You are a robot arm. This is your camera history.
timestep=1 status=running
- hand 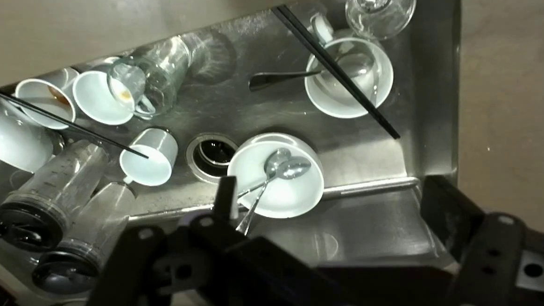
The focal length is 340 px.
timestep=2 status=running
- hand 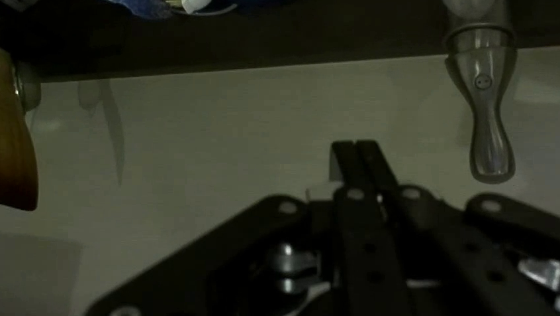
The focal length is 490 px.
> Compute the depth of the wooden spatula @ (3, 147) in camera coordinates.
About 0.46 m from the camera.
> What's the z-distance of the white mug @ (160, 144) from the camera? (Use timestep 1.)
Somewhere near 0.56 m.
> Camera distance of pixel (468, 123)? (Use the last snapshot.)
About 0.45 m from the camera.
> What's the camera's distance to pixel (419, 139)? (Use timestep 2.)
Approximately 0.46 m.
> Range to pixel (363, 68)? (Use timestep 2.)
The depth is 0.50 m.
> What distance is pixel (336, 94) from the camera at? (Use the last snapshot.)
0.51 m.
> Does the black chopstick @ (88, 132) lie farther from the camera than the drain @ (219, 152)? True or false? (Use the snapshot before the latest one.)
False.
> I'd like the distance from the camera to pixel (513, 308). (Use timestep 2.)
0.08 m or so.
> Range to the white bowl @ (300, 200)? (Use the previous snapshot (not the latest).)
Somewhere near 0.59 m.
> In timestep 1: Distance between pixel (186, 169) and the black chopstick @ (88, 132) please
About 0.18 m, straight-line.
